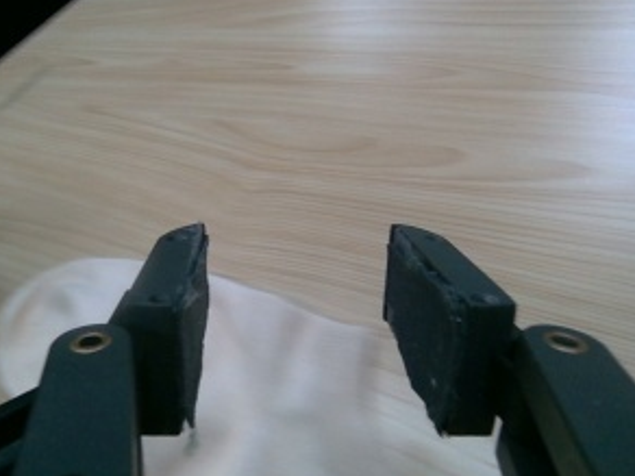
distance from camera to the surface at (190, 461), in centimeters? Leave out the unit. 15.6
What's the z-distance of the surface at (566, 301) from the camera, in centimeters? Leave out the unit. 17.3
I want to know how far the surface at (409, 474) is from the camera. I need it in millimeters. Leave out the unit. 145
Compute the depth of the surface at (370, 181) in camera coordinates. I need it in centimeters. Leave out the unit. 22.5
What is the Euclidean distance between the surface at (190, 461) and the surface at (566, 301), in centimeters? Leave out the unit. 14.0
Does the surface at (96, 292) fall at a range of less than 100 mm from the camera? no
